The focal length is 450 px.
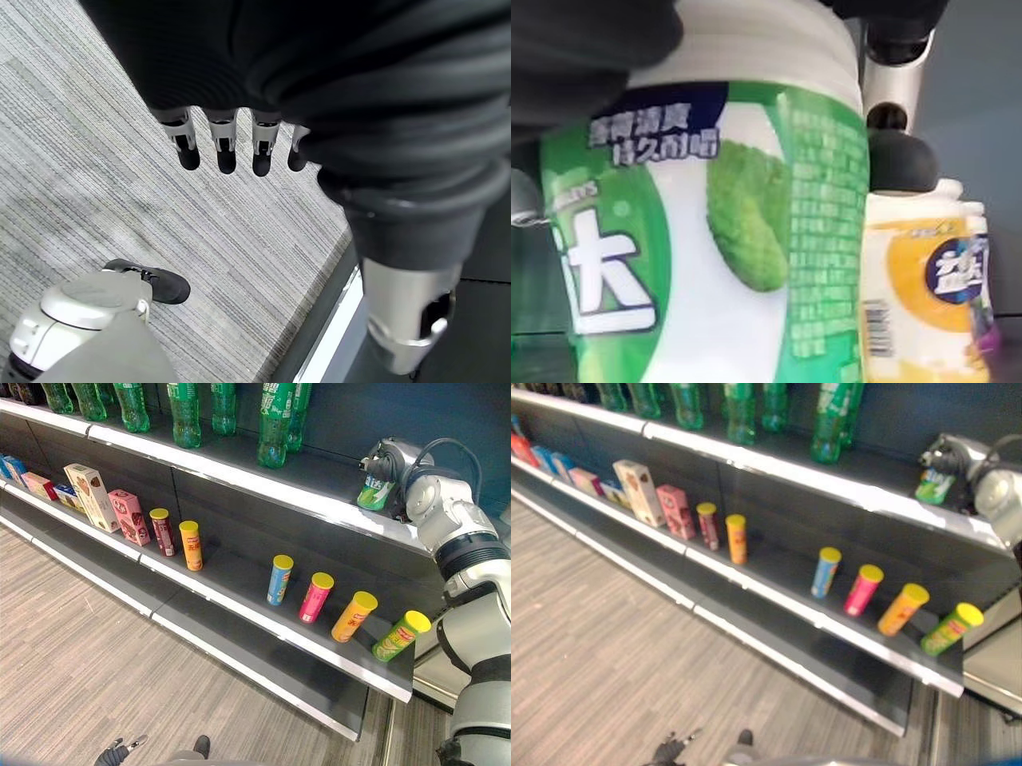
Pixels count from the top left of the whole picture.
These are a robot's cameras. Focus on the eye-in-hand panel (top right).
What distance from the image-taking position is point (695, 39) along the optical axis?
0.066 metres

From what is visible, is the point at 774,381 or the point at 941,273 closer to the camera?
the point at 774,381

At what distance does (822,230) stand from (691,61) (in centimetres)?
3.2

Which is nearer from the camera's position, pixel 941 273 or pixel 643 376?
pixel 643 376

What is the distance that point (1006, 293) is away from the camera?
28.5 centimetres

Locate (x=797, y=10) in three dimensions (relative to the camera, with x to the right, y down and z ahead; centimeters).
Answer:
(0.5, -2.7, 7.0)

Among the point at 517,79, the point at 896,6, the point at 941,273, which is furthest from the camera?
the point at 941,273

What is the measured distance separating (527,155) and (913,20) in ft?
0.258

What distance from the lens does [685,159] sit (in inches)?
2.58

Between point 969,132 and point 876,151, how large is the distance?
224 millimetres

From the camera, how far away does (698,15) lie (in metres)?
0.065

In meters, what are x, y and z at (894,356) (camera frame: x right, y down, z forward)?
(0.051, 0.066, 0.176)

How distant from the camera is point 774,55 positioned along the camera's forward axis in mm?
68

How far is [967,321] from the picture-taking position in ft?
0.610

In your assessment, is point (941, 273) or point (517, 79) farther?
point (941, 273)

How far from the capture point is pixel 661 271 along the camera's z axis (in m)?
0.065

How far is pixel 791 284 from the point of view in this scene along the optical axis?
6.7 cm

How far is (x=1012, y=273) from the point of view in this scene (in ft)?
0.931

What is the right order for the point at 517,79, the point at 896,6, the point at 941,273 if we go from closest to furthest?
1. the point at 517,79
2. the point at 896,6
3. the point at 941,273

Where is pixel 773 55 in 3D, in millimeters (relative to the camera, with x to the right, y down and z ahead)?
(1, -20, 68)

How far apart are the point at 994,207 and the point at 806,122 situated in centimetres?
26.3

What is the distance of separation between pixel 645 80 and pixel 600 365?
0.043 m

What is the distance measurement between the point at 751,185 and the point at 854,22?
52 millimetres
